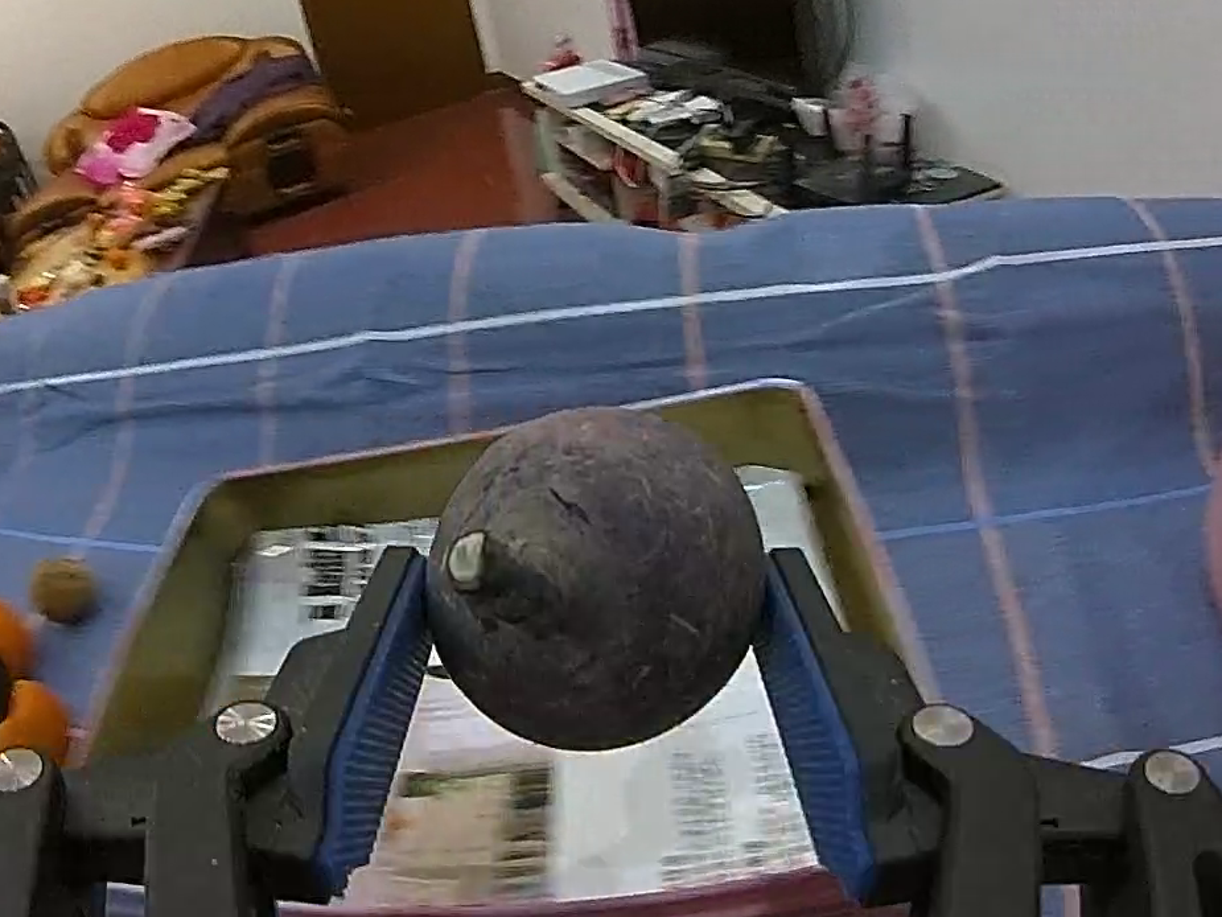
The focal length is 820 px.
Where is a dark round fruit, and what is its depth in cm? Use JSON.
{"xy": [595, 559], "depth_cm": 9.2}
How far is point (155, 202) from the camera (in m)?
1.965
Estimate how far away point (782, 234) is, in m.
0.287
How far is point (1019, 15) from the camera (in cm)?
103.2
